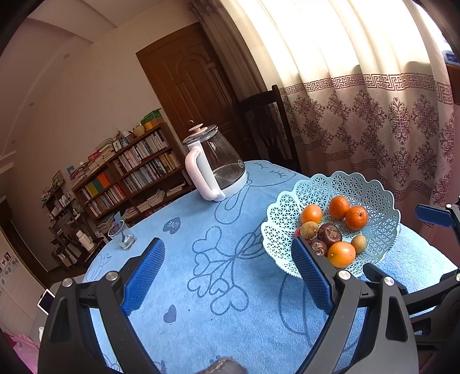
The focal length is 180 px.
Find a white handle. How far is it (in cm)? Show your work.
Position in the image: (210, 195)
Opposite edges: (189, 152), (214, 200)
Size in the image = √((214 − 189)² + (200 − 152)²) = 54 px
Real size ≈ 13.3 cm
Distance from the camera = focal length × real size ÷ size in the image = 180 × 13.3 ÷ 54 = 44.3 cm
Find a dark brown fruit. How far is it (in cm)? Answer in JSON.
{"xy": [329, 234], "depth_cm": 21.7}
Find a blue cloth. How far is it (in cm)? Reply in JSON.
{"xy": [218, 297], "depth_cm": 24.0}
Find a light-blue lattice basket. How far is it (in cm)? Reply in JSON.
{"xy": [379, 208], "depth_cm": 20.2}
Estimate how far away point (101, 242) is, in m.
1.644
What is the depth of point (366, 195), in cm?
23.2
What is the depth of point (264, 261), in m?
0.269
